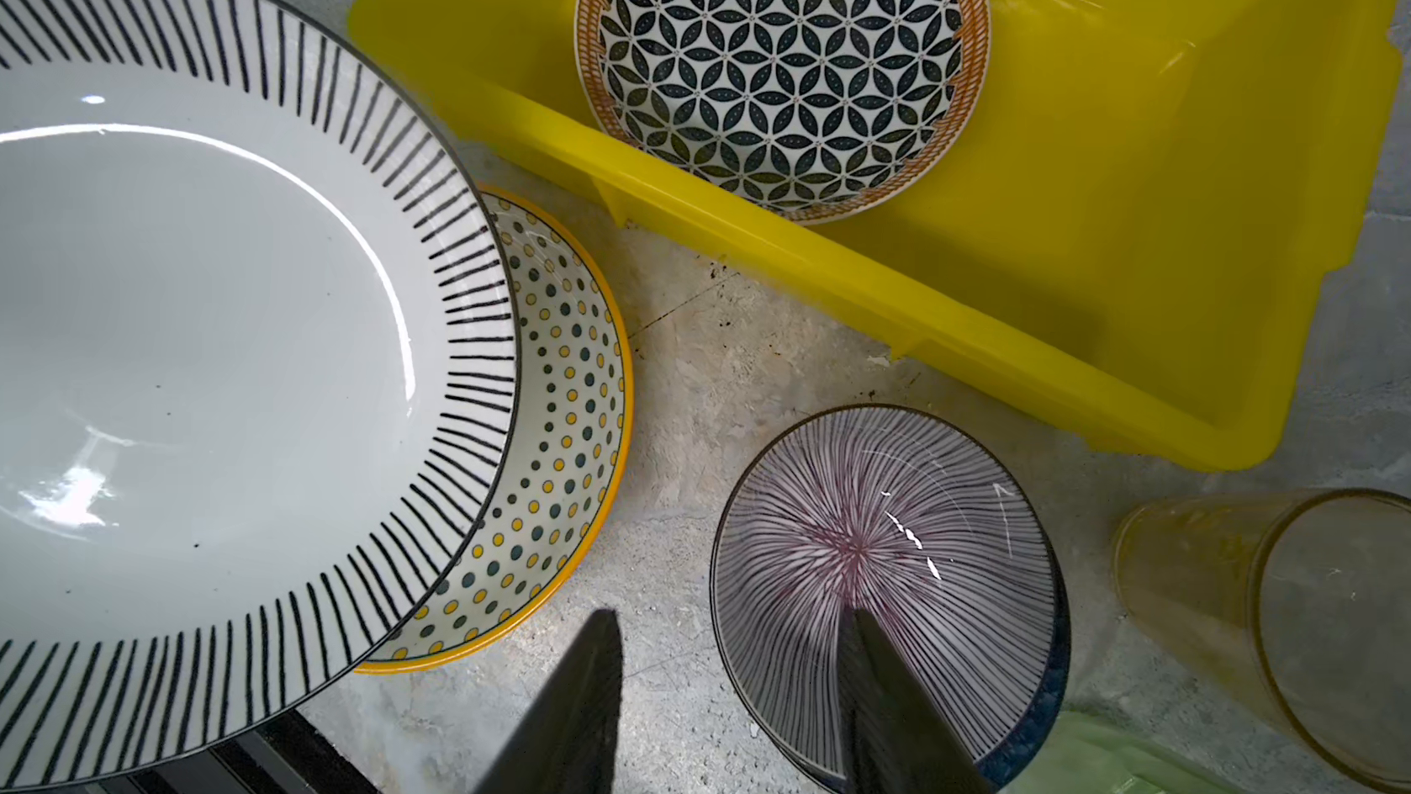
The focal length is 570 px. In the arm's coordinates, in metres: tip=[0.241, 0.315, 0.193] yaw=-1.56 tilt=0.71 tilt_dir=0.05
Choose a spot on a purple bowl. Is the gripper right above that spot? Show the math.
Purple bowl: at (874, 536)
Spot straight below the gripper: (731, 551)
Gap right in the picture ≈ 0.057 m
Gap up in the picture ≈ -0.001 m
Picture right, in the arm's axes = (cos(yaw), sin(yaw)) = (cos(-1.56), sin(-1.56)) = (0.011, -1.000)
Picture up, in the arm's axes = (-sin(yaw), cos(yaw)) = (1.000, 0.011)
Move = gap right × picture right + gap up × picture up = 0.057 × (0.011, -1.000) + (-0.001) × (1.000, 0.011) = (0.000, -0.057) m
New position = tip + move = (0.241, 0.315) + (0.000, -0.057) = (0.241, 0.258) m
Length of the move = √(0.000² + (-0.057)²) = 0.057 m
Lined up (within 0.02 m)? 0.057 ≥ 0.02, so no
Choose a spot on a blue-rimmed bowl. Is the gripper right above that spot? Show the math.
Blue-rimmed bowl: at (1051, 685)
Spot straight below the gripper: (731, 551)
Gap right in the picture ≈ 0.102 m
Gap up in the picture ≈ -0.039 m
Picture right, in the arm's axes = (cos(yaw), sin(yaw)) = (cos(-1.56), sin(-1.56)) = (0.011, -1.000)
Picture up, in the arm's axes = (-sin(yaw), cos(yaw)) = (1.000, 0.011)
Move = gap right × picture right + gap up × picture up = 0.102 × (0.011, -1.000) + (-0.039) × (1.000, 0.011) = (-0.038, -0.102) m
New position = tip + move = (0.241, 0.315) + (-0.038, -0.102) = (0.203, 0.213) m
Length of the move = √((-0.038)² + (-0.102)²) = 0.109 m
Lined up (within 0.02 m)? 0.109 ≥ 0.02, so no
